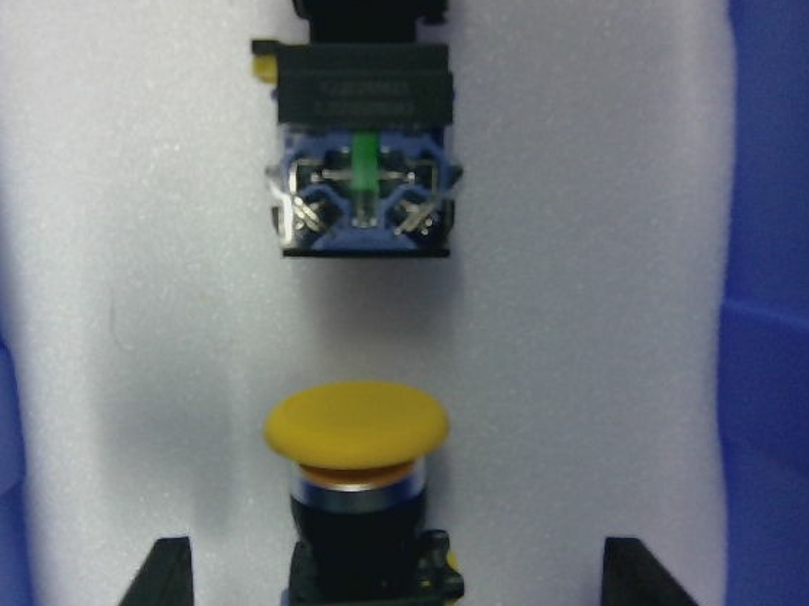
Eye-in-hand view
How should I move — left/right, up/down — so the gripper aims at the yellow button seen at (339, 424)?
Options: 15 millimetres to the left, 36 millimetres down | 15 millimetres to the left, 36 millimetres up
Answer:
15 millimetres to the left, 36 millimetres up
